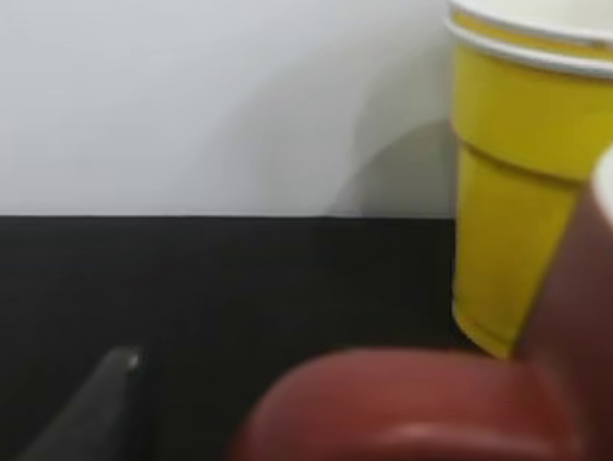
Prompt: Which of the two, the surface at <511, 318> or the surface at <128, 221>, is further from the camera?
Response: the surface at <128, 221>

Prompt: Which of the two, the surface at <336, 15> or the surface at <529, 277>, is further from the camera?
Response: the surface at <336, 15>

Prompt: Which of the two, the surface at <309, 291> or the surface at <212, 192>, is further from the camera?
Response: the surface at <212, 192>

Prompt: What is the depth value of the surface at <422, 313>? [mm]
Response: 229 mm

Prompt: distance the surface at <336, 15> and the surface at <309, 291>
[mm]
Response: 83 mm

